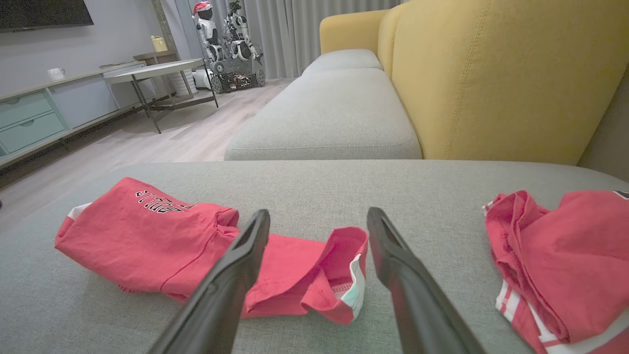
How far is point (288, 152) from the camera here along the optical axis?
0.651 m

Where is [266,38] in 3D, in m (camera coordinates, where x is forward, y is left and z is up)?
(3.396, 0.683, 2.257)

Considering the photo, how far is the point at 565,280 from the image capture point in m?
0.187

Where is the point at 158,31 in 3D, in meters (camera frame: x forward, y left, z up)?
(3.002, 2.003, 2.125)

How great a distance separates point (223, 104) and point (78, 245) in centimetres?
268.1

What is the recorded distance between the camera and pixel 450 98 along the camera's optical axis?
1.647 ft

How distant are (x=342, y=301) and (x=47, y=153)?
297.5 cm

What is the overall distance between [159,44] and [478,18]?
3346mm

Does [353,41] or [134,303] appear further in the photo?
[353,41]

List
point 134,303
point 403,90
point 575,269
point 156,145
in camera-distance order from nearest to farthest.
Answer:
point 575,269
point 134,303
point 403,90
point 156,145

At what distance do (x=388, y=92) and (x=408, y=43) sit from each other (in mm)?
191

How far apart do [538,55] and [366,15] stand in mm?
2532

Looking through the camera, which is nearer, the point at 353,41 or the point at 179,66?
the point at 179,66

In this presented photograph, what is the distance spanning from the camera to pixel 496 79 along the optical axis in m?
0.435

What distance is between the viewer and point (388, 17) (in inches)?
64.19

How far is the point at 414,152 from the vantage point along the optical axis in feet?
2.065

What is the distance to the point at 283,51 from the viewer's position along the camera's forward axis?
346.7 centimetres

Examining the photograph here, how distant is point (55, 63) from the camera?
1949 mm

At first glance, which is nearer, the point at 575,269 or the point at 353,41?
the point at 575,269

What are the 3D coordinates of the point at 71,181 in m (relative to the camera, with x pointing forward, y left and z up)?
(1.425, 1.494, 0.095)

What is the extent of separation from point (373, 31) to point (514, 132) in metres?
2.453

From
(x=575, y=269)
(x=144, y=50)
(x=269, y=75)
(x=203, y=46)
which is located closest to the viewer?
(x=575, y=269)

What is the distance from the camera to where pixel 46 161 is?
1793 millimetres
